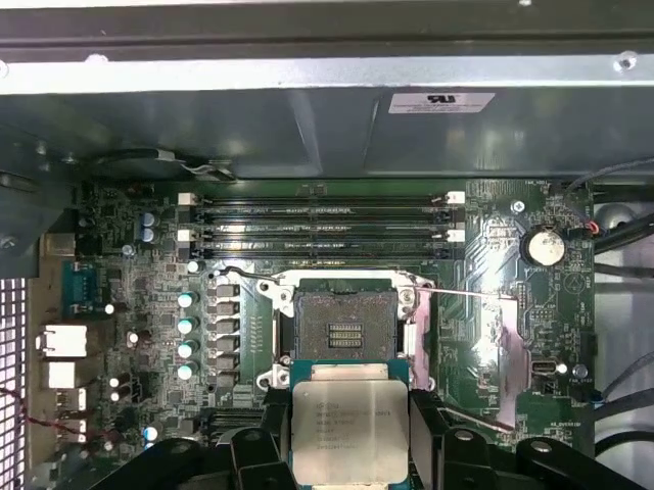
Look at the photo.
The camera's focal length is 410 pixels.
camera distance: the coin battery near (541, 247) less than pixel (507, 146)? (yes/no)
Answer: no
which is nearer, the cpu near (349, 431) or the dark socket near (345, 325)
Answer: the cpu
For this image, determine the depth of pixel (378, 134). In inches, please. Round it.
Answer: 6 inches
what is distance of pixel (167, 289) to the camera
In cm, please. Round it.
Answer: 24 centimeters
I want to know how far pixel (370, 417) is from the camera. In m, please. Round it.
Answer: 0.15 meters
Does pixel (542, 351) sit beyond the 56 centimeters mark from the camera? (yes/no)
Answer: no
